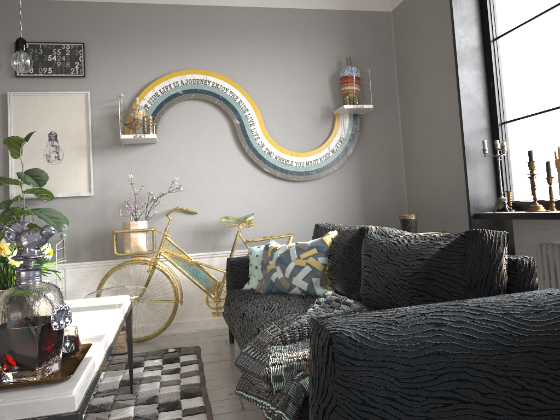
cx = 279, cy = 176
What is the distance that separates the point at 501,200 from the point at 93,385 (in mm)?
2722

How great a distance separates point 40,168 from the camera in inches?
142

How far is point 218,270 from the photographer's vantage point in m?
3.64

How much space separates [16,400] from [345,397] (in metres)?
0.77

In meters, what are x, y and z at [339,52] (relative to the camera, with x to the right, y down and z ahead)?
(0.52, -1.09, 4.23)

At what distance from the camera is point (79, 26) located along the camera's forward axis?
12.4 ft

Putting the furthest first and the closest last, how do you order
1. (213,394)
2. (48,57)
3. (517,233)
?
(48,57) → (517,233) → (213,394)

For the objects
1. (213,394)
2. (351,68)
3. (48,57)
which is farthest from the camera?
(351,68)

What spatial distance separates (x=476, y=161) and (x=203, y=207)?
2.07 meters

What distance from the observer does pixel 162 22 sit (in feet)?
12.9

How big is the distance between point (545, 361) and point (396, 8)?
358cm

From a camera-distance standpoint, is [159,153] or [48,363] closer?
[48,363]

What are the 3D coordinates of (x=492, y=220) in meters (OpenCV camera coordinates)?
(1.46, 0.30, 3.32)

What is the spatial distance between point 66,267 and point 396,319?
2.99 meters

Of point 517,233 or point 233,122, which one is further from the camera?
point 233,122

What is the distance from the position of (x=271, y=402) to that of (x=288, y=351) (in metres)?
0.17

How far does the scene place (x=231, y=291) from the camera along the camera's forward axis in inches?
123

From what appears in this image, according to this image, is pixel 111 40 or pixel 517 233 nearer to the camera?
pixel 517 233

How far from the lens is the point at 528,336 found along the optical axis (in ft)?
4.40

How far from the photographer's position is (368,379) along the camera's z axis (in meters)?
1.21

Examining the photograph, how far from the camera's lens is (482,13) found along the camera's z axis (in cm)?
343

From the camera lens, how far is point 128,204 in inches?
139

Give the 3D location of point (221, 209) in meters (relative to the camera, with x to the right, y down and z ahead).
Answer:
(-0.47, 0.26, 3.90)
